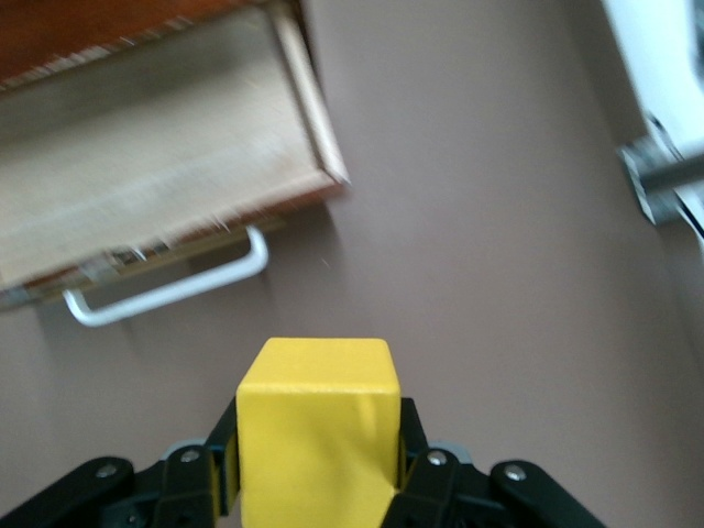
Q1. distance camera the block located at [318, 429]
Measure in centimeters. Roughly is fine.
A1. 13 cm

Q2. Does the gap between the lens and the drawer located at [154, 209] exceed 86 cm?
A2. No

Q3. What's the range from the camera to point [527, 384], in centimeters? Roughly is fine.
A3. 49 cm

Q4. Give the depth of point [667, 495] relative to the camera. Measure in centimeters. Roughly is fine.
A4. 49 cm

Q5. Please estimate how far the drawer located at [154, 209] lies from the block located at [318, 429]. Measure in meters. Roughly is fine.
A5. 0.30 m

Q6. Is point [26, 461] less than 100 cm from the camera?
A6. Yes

